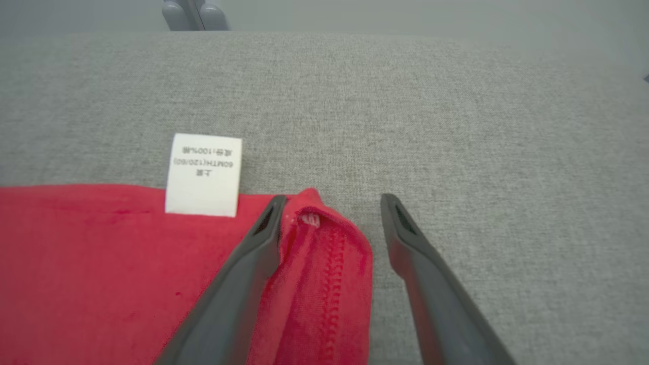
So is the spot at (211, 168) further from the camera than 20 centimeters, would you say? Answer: no
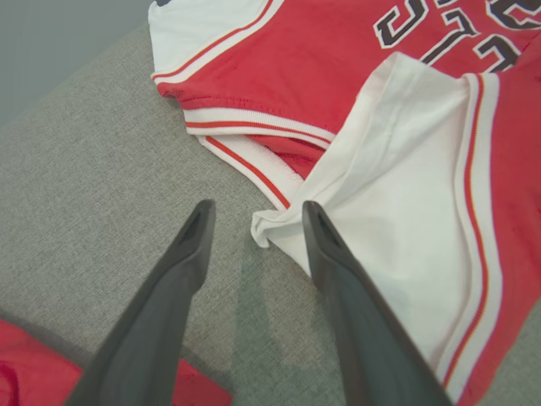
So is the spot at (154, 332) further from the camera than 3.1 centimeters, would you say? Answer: yes
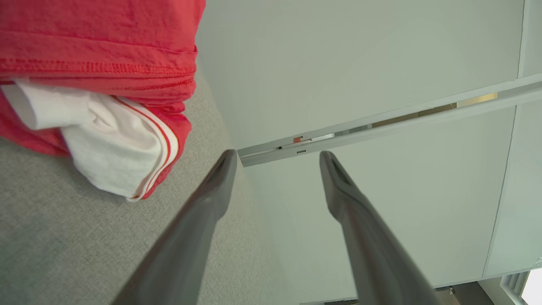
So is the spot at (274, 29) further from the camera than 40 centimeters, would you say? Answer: yes
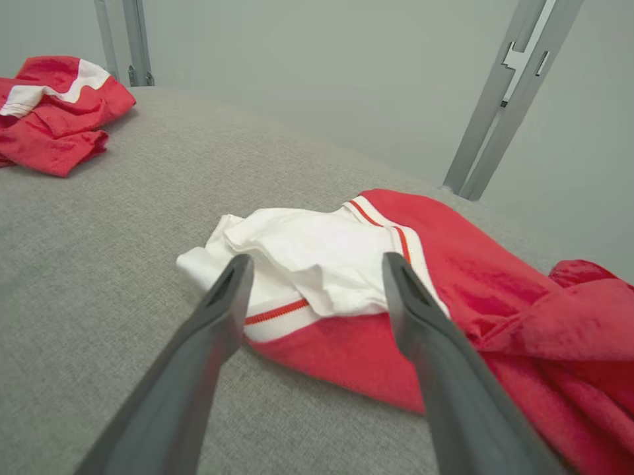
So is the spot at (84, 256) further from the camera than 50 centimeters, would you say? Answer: no
